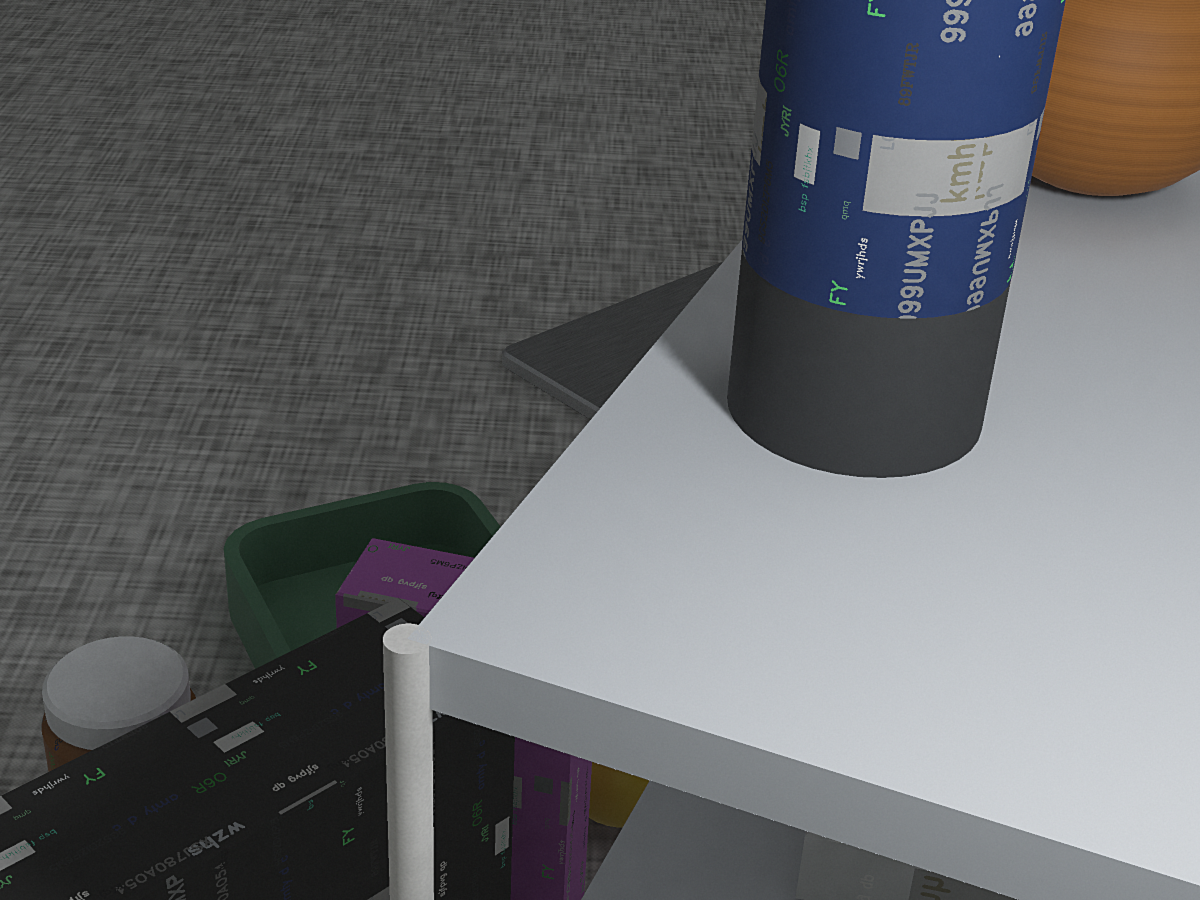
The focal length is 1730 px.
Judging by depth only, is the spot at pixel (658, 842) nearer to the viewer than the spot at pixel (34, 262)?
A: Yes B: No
A
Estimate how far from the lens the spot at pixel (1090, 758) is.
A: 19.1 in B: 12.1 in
B
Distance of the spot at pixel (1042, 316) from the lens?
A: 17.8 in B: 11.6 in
A
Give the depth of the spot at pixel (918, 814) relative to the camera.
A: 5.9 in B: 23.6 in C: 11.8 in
C
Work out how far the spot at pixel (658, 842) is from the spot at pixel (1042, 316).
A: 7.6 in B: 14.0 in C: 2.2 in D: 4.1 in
A
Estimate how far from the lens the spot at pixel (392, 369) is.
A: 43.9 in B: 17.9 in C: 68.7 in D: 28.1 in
A
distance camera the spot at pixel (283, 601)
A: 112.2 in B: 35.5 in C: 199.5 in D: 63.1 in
B
